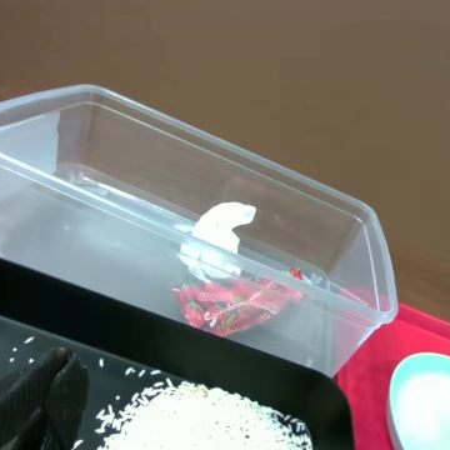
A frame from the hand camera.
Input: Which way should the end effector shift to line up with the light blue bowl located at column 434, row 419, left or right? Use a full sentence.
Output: The lateral correction needed for the light blue bowl is to the right.
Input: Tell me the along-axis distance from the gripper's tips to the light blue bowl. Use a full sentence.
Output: The fingertips would draw even with the light blue bowl after a forward move of 16.7 centimeters.
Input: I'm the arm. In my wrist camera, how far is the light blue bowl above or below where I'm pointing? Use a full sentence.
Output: The vertical component of the light blue bowl's offset from the gripper axis, in the wrist image, is 22.8 centimeters down.
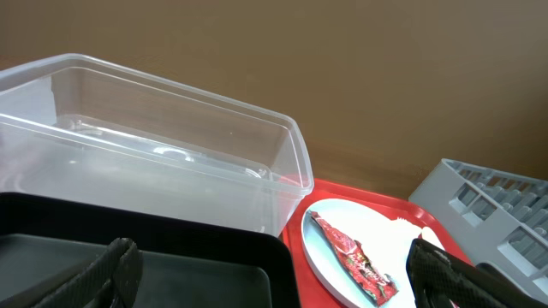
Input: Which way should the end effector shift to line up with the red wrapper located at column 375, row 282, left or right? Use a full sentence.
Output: The lateral correction needed for the red wrapper is to the right.
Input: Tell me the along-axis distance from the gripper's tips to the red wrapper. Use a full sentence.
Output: The fingertips would draw even with the red wrapper after a forward move of 14.5 centimeters.
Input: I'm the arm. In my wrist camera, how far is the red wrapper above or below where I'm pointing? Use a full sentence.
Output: The vertical component of the red wrapper's offset from the gripper axis, in the wrist image, is 19.4 centimeters down.
